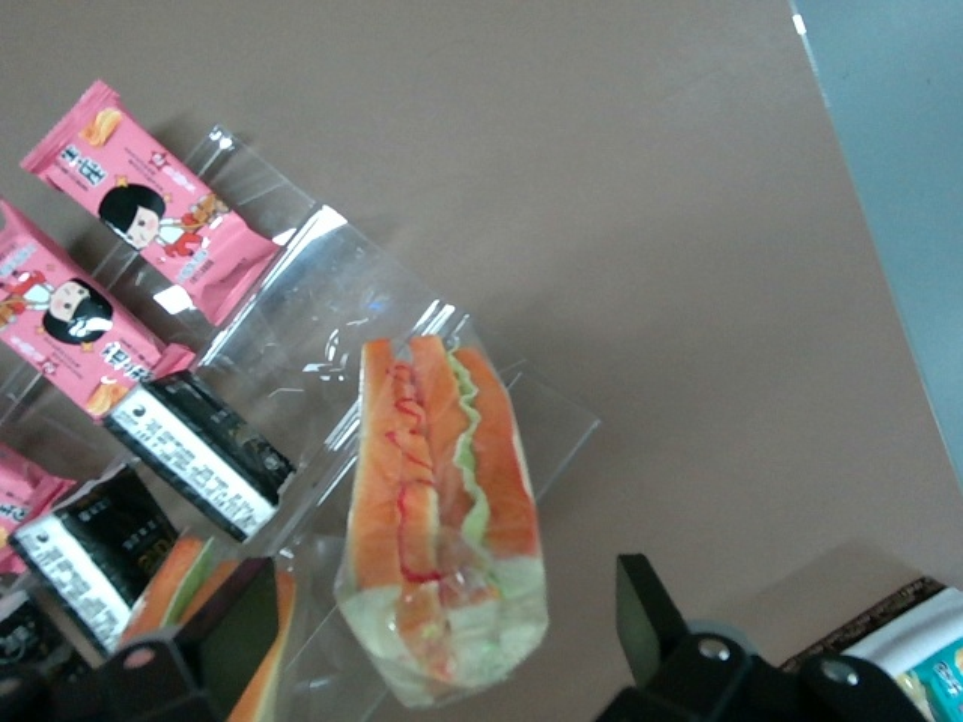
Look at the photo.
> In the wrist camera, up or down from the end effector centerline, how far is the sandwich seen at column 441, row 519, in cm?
1.3 cm up
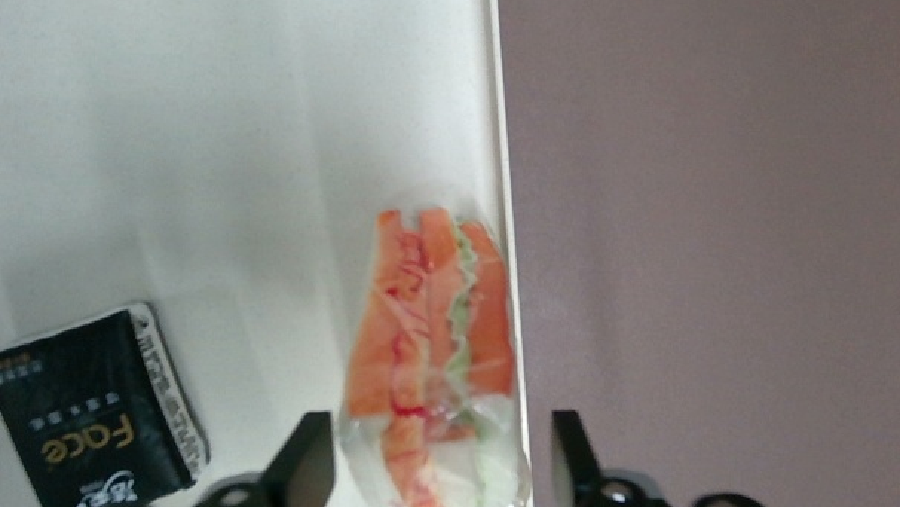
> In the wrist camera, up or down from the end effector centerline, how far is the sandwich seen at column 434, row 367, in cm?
1.0 cm up
